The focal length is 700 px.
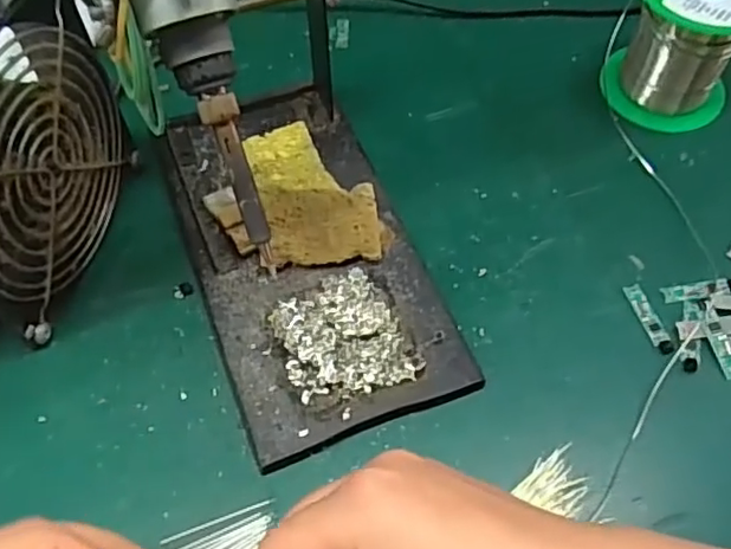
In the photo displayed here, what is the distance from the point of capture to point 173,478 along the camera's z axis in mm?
284

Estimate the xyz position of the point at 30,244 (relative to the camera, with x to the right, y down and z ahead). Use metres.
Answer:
(-0.138, -0.012, 0.286)

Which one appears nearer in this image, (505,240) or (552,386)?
(552,386)

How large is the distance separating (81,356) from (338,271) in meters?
0.122

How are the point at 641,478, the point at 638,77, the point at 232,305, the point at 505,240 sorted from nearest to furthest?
the point at 641,478 < the point at 232,305 < the point at 505,240 < the point at 638,77

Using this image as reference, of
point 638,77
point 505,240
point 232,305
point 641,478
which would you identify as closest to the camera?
point 641,478

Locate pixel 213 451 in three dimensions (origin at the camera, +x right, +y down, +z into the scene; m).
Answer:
(-0.063, 0.074, 0.290)

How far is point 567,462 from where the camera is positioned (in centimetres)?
28.4

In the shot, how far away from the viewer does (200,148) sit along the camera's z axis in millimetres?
358

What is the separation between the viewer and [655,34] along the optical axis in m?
0.356

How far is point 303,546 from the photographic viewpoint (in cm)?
21.0

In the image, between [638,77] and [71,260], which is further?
[638,77]

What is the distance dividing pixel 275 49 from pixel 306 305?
0.180 metres

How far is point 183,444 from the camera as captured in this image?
0.292 metres

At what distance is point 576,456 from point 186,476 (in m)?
0.160

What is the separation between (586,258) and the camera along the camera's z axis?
340 millimetres

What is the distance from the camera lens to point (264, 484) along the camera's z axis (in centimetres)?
28.1

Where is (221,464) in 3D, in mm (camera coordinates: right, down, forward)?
(-59, 78, 287)

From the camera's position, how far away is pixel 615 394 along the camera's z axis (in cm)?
29.9

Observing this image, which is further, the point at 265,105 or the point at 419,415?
the point at 265,105

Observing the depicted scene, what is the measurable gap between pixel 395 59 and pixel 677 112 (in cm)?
16.1

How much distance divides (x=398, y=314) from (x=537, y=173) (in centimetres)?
11.5

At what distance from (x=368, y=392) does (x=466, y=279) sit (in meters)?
0.077
